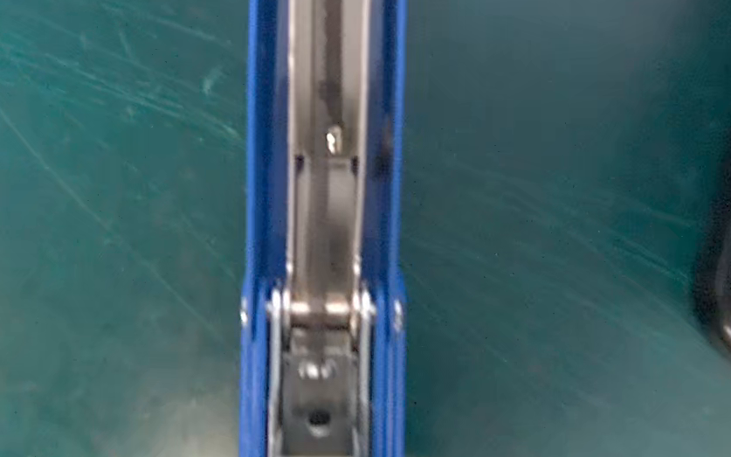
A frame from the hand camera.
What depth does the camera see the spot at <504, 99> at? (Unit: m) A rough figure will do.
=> 0.12 m.
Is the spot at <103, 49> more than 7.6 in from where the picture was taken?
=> No.
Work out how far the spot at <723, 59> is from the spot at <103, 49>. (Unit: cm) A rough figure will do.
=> 12 cm.
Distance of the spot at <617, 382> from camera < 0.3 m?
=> Yes.
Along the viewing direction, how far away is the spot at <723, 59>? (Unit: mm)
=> 122 mm.
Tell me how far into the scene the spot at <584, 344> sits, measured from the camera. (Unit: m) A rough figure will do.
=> 0.12 m.
